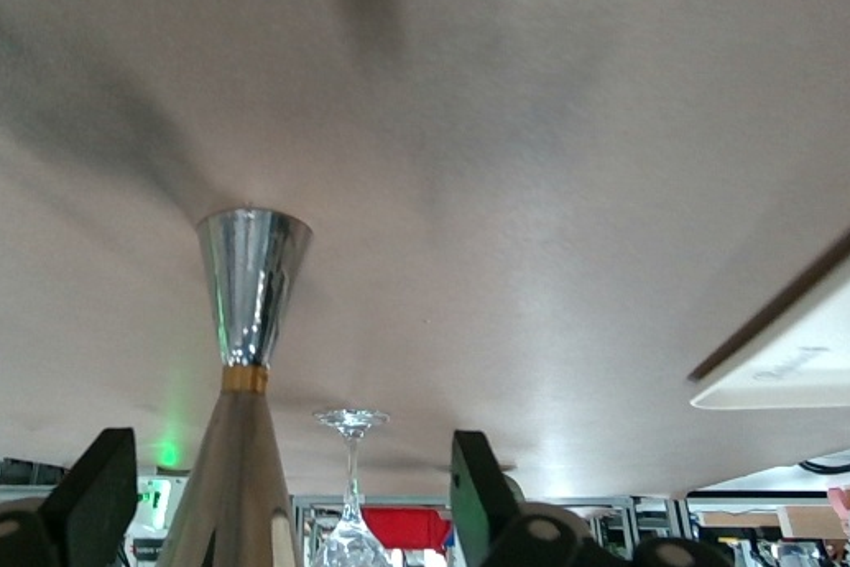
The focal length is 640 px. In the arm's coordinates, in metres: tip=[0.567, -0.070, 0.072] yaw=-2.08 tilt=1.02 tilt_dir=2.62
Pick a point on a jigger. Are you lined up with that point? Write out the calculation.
Jigger: at (242, 410)
Spot straight below the gripper: (299, 197)
Error right in the picture ≈ -0.017 m
Error up in the picture ≈ -0.021 m
Picture right, in the arm's axes = (cos(yaw), sin(yaw)) = (cos(-2.08), sin(-2.08)) = (-0.487, -0.873)
Picture up, in the arm's axes = (-sin(yaw), cos(yaw)) = (0.873, -0.487)
Move = error right · picture right + error up · picture up = -0.017 · (-0.487, -0.873) + (-0.021) · (0.873, -0.487) = (-0.010, 0.025) m
Goal = tip + move = (0.567, -0.070) + (-0.010, 0.025) = (0.557, -0.045) m
Length of the move = √((-0.010)² + 0.025²) = 0.027 m
Lined up (within 0.02 m)? 0.027 ≥ 0.02, so no
